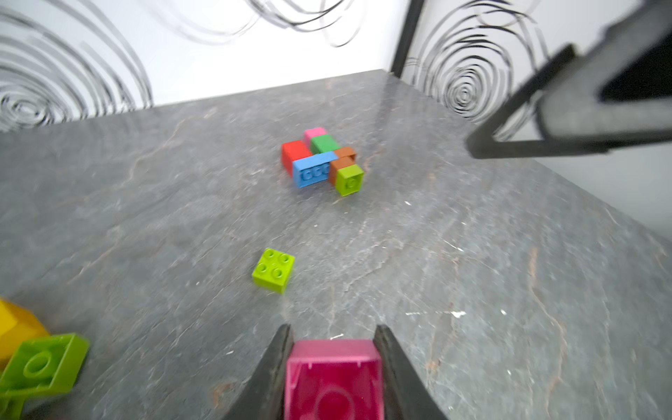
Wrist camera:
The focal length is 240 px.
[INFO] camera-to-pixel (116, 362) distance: 18.6 cm
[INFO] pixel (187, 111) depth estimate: 41.9 cm
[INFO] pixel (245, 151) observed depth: 37.1 cm
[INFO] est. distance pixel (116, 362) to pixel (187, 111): 37.4 cm
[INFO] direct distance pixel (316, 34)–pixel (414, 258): 49.0 cm
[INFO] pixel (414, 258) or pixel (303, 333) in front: Pixel (303, 333)
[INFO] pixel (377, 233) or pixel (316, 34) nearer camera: Pixel (377, 233)
